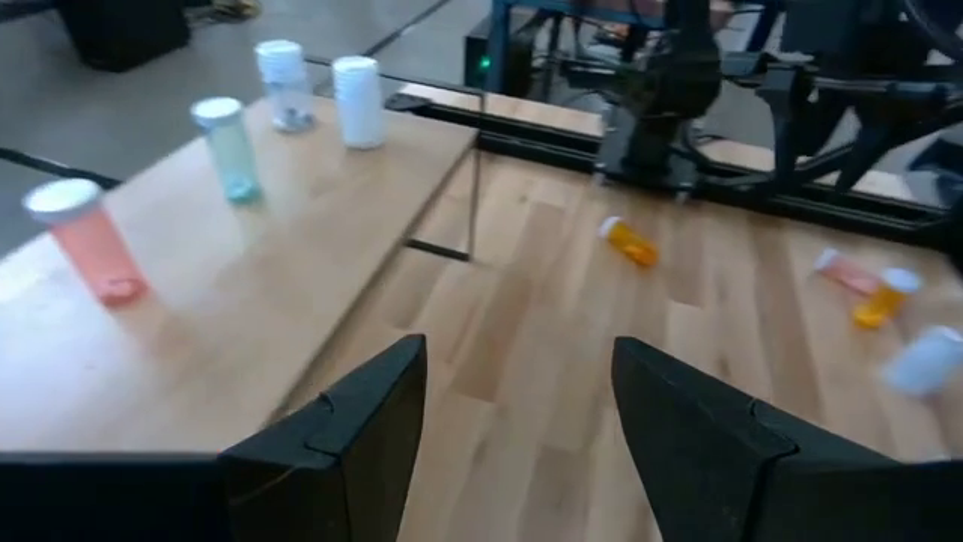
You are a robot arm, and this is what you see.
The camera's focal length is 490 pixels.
With 5 cm more along my pointing direction, would I still be short of the pink bottle seen at [65, 205]?
1. No
2. Yes
Answer:
2. Yes
What lateral offset separates the small orange bottle seen at [634, 246] from the gripper's fingertips?
1. left: 15.0 cm
2. right: 15.0 cm
Answer:
2. right: 15.0 cm
How far must the end effector move forward until its tips are level with the white cap seen at [215, 112]?
1. 20.5 cm
2. 10.3 cm
Answer:
1. 20.5 cm
Please estimate how far the small orange bottle seen at [634, 246] lies ahead of the gripper tips along its pointing axis.
1. 25.4 cm
2. 65.8 cm
3. 105.8 cm
4. 40.9 cm
Answer:
4. 40.9 cm
Does reaching the white cap seen at [215, 112] mean moving the hand left or right?
1. left
2. right
Answer:
1. left
